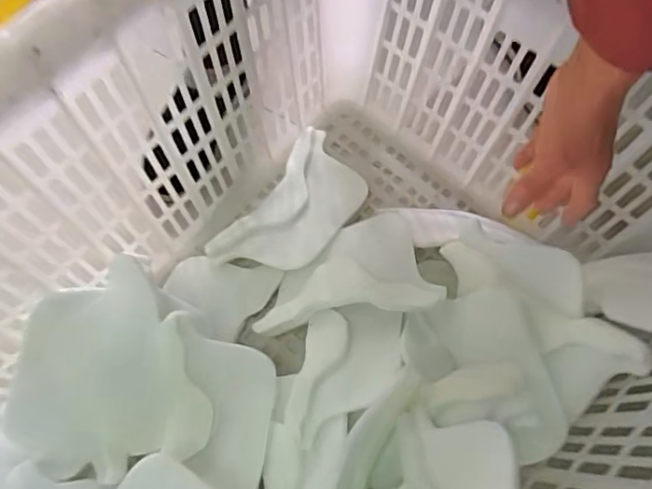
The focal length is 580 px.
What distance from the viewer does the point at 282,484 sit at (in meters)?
0.635

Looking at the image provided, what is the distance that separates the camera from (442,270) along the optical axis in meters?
0.761

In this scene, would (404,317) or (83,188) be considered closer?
(83,188)

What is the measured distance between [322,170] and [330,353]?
26.1cm

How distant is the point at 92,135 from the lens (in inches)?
20.95

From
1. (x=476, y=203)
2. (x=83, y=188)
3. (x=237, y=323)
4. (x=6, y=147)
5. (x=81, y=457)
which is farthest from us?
(x=476, y=203)

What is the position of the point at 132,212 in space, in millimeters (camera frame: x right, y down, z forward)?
(-218, -36, 653)

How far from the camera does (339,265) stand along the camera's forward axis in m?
0.687

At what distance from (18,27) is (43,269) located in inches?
10.18

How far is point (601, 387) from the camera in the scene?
0.551m

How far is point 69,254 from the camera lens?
61.6cm

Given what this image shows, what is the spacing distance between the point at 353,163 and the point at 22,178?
454mm

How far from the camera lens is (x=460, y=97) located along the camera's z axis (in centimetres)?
70.9

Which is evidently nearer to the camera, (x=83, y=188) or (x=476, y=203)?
(x=83, y=188)

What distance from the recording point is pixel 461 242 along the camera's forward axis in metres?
0.650

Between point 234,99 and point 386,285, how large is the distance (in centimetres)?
27.6

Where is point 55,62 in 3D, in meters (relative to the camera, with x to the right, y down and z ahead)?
(-0.210, -0.142, 0.450)

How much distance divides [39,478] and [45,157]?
0.343 m

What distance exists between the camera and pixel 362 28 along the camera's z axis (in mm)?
706

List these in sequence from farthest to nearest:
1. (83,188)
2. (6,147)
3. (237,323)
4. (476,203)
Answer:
(476,203) → (237,323) → (83,188) → (6,147)

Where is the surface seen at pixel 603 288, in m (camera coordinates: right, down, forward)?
(0.280, 0.045, 0.583)

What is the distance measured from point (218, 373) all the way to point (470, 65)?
1.486 ft

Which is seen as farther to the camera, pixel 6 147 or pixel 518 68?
pixel 518 68
